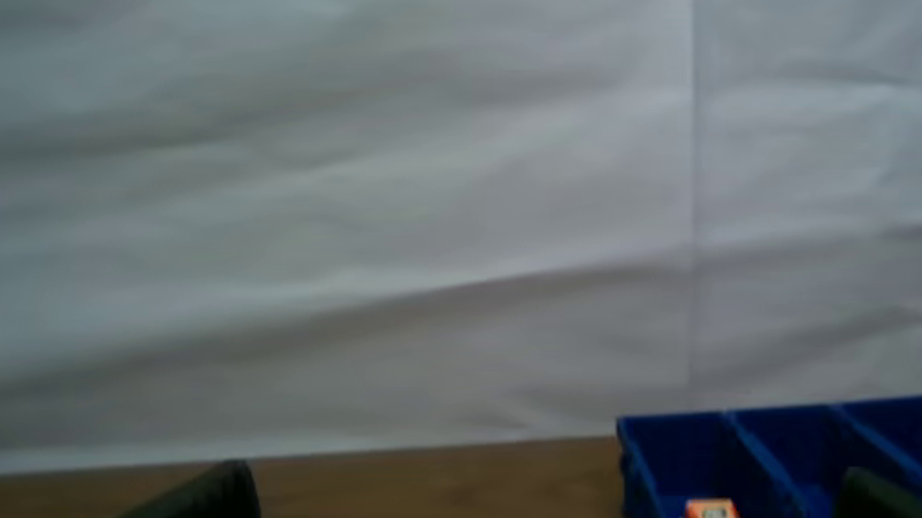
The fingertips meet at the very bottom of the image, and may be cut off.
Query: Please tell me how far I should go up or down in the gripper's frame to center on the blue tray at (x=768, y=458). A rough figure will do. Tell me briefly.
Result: Shift 0.24 meters down.
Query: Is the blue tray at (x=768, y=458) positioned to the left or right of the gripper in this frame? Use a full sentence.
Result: To center on the blue tray at (x=768, y=458), the arm must translate right.
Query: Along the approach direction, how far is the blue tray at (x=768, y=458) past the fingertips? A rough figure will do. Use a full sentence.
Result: The gripper's remaining advance to be level with the blue tray at (x=768, y=458) is 0.28 meters.
